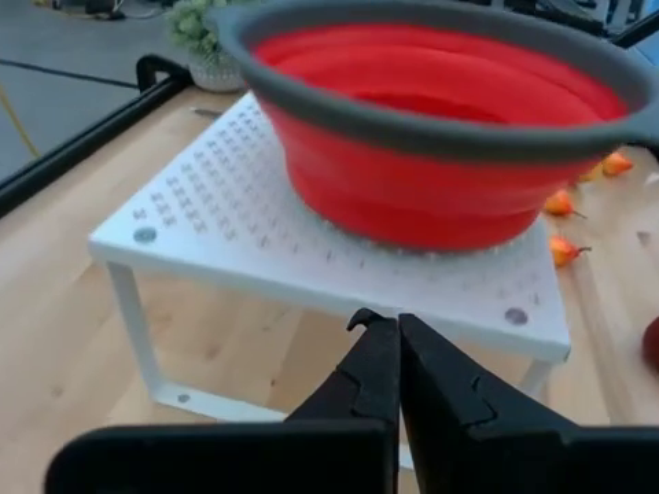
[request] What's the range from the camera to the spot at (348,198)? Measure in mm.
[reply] The depth is 187 millimetres.
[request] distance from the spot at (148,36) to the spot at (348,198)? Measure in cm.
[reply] I get 416.6 centimetres.
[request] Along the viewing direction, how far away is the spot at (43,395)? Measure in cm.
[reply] Roughly 29.2 centimetres.
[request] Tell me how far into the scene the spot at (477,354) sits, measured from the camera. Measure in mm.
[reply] About 338 millimetres.
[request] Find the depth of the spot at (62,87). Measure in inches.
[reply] 109.8 inches.
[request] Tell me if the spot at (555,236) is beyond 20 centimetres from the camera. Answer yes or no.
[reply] Yes
